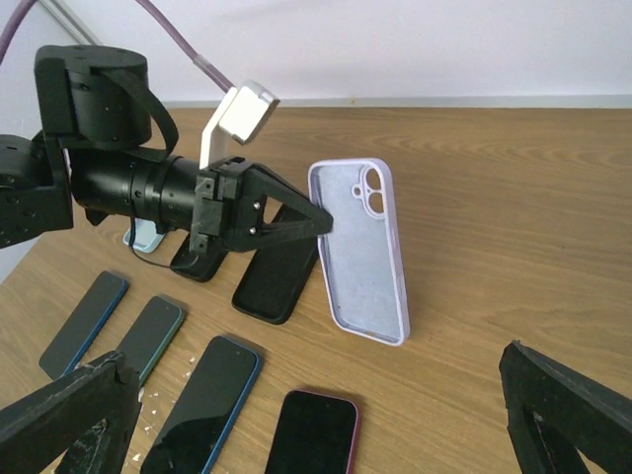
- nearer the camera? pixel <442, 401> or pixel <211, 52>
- Pixel <442, 401>
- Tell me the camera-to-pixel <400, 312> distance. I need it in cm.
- 29.2 centimeters
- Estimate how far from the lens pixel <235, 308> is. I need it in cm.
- 42.1 centimeters
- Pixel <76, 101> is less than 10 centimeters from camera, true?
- No
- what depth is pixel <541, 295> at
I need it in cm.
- 30.1 centimeters
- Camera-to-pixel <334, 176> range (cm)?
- 29.5 centimeters
